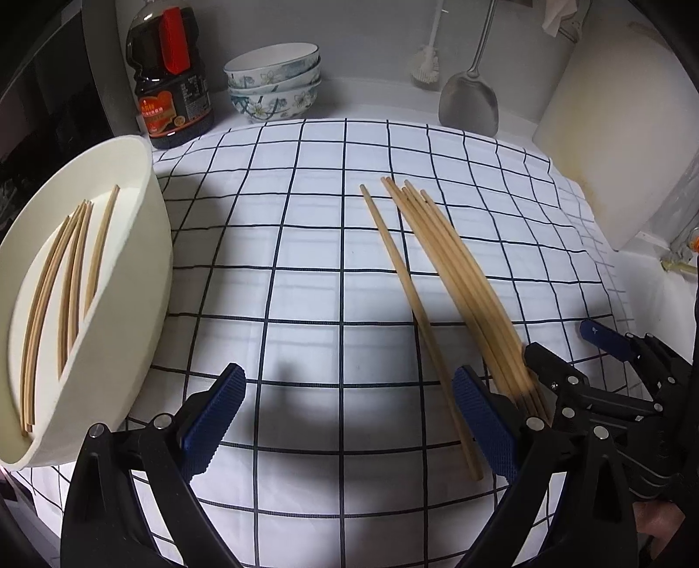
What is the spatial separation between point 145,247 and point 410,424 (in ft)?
0.574

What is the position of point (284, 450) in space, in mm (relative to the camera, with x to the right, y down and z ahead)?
(-35, 86, 125)

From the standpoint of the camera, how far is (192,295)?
0.165 m

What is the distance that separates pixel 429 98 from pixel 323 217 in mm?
309

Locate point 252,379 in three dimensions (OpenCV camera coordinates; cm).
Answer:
(-5.7, 5.1, 14.3)

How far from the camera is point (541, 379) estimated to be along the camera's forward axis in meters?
0.128

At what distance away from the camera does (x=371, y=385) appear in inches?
5.82

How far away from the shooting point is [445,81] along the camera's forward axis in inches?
11.68

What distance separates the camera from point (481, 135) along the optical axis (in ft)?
0.871

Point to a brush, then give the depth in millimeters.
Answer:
(425, 70), 278 millimeters

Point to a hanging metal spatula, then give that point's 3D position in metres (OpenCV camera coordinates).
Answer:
[469,101], at (0.154, -0.244, 0.253)

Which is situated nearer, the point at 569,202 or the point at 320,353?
the point at 320,353

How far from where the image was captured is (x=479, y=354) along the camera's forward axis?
0.161 meters

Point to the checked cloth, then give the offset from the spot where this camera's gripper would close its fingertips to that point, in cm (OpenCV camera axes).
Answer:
(305, 244), offset (-3.2, -7.0, 6.2)

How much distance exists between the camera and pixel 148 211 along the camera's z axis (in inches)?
4.33

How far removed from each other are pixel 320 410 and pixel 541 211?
1.019 ft

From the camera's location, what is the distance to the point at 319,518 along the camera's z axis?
106mm

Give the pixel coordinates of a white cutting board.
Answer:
(611, 130)

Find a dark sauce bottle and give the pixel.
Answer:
[172, 79]

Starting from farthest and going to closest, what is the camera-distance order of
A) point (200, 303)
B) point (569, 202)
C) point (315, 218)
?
1. point (569, 202)
2. point (315, 218)
3. point (200, 303)

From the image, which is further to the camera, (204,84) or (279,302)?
(204,84)

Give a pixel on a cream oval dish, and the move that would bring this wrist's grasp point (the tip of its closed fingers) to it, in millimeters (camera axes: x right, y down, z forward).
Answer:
(127, 314), offset (-107, -24, -34)
